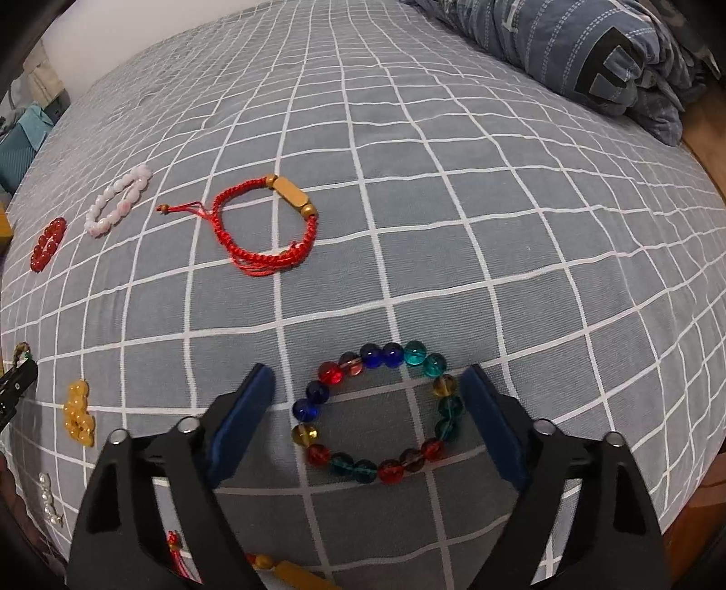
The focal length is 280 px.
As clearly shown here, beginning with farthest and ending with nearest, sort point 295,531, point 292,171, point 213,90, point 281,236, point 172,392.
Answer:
point 213,90 > point 292,171 > point 281,236 > point 172,392 > point 295,531

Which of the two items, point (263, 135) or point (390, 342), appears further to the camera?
point (263, 135)

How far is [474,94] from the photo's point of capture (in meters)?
0.208

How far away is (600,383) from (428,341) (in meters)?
0.095

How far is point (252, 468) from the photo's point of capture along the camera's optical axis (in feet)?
0.301

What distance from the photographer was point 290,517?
3.24 inches

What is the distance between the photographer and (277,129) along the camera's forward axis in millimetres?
181

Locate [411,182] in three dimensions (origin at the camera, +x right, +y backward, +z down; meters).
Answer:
(0.024, -0.152, -0.066)

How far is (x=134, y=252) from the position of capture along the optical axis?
13.3cm

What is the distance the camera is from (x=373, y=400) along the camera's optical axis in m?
0.106

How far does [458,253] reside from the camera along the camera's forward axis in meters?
0.131

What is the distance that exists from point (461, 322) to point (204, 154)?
0.716 ft

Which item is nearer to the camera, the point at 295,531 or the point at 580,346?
the point at 295,531

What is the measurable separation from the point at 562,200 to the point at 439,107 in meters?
0.128

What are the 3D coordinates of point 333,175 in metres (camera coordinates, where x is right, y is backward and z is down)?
(-0.022, -0.154, -0.071)

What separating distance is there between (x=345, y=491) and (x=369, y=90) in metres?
0.298

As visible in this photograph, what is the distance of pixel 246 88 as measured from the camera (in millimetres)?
249
